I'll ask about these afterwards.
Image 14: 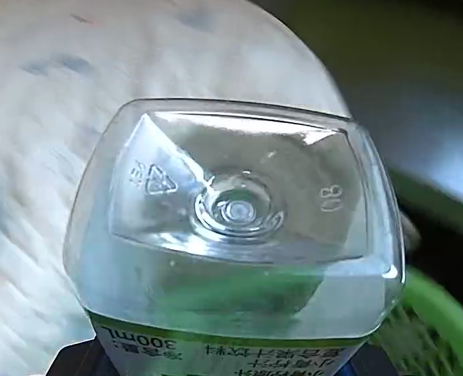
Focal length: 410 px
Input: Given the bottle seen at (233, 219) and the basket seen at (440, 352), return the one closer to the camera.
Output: the bottle
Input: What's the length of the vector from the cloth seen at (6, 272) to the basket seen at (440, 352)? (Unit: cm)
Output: about 30.9 centimeters
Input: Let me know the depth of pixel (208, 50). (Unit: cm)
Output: about 32.8 centimeters
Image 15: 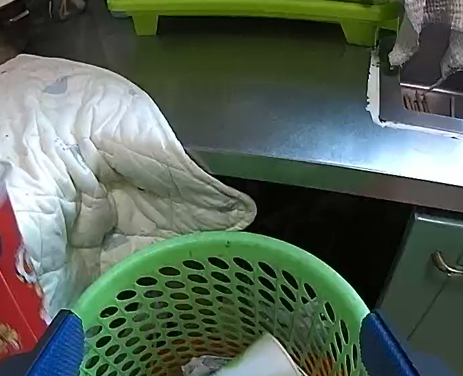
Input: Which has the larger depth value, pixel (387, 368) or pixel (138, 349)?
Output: pixel (138, 349)
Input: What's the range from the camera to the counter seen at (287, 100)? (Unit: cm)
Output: about 40.7 centimeters
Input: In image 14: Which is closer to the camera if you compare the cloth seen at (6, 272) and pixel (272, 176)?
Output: pixel (272, 176)
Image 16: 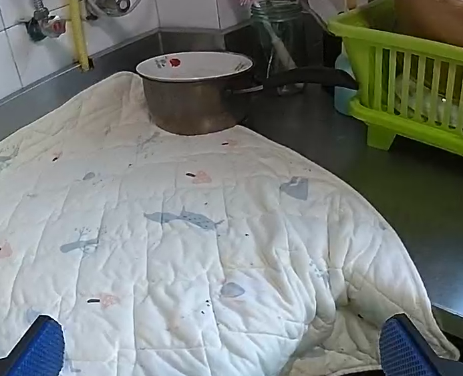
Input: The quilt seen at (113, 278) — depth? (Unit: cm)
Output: about 40.6 centimeters
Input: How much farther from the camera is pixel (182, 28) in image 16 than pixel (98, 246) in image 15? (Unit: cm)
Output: 30.7 centimeters
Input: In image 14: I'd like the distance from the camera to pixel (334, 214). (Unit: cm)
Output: about 6.5 centimeters
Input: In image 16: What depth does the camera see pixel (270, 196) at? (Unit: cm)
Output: about 47.4 centimeters
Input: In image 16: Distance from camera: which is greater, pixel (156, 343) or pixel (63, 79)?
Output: pixel (63, 79)
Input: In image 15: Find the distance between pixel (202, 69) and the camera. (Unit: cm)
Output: about 46.5 centimeters
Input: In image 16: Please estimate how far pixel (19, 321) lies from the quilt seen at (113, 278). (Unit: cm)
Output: about 11.1 centimeters
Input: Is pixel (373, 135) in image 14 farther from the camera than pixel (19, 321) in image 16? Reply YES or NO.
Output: NO
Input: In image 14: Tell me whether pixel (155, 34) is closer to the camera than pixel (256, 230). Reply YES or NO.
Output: NO
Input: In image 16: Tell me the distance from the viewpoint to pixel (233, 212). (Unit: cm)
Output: about 47.2 centimeters
